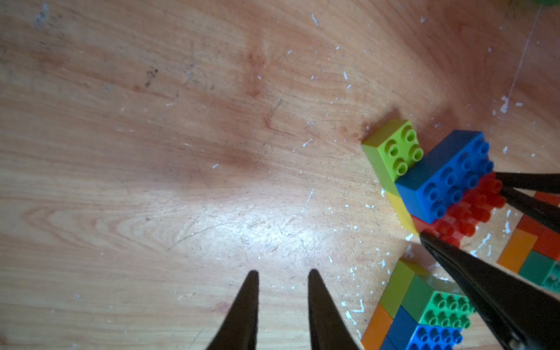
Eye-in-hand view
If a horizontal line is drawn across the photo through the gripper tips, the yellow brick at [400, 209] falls above it.
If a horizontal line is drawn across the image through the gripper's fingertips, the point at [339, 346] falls below it.
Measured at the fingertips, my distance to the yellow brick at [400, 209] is 13 centimeters.
